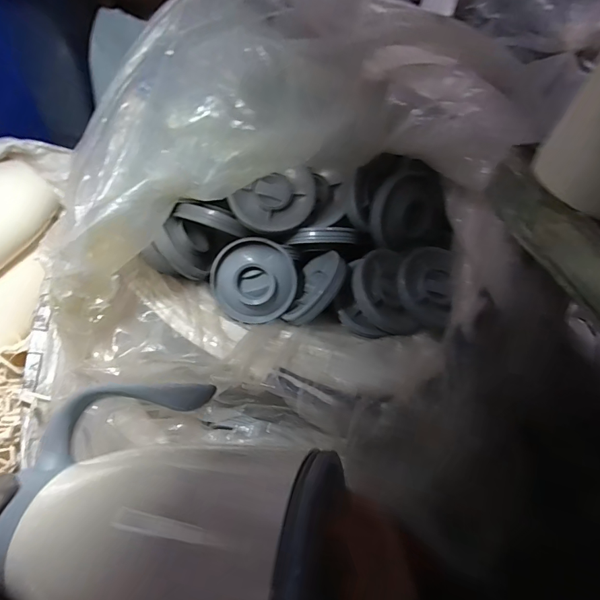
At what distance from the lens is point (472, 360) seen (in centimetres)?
49.2

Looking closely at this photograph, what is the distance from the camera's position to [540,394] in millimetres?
461

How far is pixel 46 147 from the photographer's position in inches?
27.16

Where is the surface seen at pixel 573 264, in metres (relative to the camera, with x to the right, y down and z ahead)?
(0.251, -0.032, 0.366)

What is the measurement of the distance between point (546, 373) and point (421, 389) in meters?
0.141

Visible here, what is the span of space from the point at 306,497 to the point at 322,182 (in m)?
0.552

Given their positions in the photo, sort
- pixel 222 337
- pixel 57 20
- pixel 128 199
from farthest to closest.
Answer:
pixel 57 20 > pixel 222 337 > pixel 128 199

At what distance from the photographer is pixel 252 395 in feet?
1.948

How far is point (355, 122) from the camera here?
55.3cm

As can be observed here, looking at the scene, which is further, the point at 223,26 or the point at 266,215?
the point at 266,215

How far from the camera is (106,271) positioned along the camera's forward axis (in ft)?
1.623

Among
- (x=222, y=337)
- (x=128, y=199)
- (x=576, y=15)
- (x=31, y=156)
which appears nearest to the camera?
(x=128, y=199)

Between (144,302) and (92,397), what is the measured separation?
1.010ft

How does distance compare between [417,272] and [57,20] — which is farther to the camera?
[57,20]

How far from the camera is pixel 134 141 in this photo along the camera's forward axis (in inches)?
20.41

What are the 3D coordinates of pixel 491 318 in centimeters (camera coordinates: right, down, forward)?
(23.4, 2.3, 48.8)

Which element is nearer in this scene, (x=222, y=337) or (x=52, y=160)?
(x=222, y=337)

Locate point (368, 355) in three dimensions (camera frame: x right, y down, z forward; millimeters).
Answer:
(107, 89, 631)

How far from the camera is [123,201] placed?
0.445m

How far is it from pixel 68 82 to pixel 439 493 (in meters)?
1.158

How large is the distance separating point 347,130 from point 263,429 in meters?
0.441

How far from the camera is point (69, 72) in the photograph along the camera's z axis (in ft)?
3.231

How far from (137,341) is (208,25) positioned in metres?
0.425
